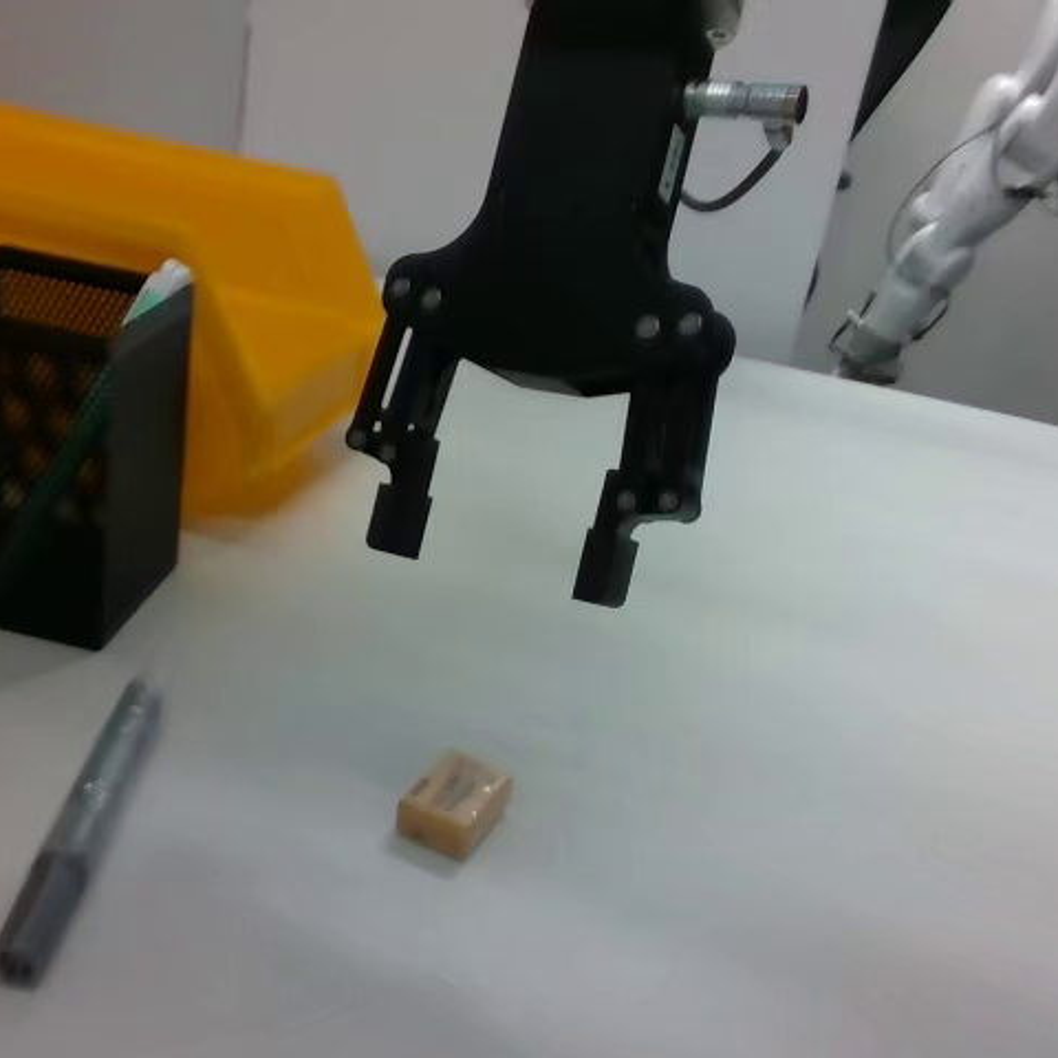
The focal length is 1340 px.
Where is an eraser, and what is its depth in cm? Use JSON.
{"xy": [452, 803], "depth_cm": 37.4}
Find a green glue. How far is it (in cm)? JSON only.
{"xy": [166, 285], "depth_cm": 44.2}
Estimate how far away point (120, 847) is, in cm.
35.8
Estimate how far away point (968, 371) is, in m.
2.599
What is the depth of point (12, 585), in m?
0.439
